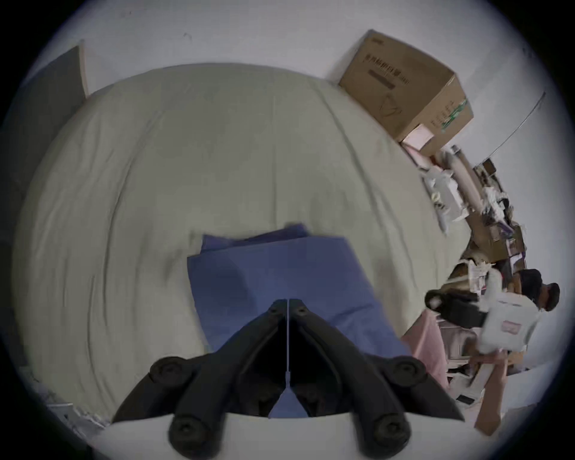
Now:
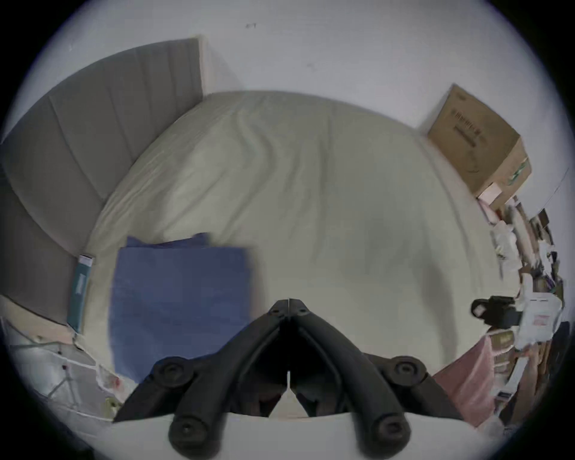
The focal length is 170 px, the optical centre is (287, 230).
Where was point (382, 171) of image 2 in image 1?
[224, 122]
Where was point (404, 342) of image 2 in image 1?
hidden
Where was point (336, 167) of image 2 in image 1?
[154, 139]
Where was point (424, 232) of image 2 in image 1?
[272, 189]
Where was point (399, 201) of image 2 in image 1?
[234, 155]
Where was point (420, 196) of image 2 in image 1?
[284, 140]
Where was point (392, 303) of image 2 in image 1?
[187, 309]
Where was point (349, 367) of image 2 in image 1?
on the gripper
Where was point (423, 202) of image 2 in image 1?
[285, 148]
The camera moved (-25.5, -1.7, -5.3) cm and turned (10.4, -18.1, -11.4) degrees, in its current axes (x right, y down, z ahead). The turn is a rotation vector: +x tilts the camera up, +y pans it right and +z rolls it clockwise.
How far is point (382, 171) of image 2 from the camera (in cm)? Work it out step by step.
In image 1: (224, 122)
Lens distortion: too large to triangulate
Estimated depth ≈ 41.3 cm
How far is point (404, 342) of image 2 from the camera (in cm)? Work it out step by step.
In image 1: hidden, so can't triangulate
Estimated depth ≈ 19.8 cm
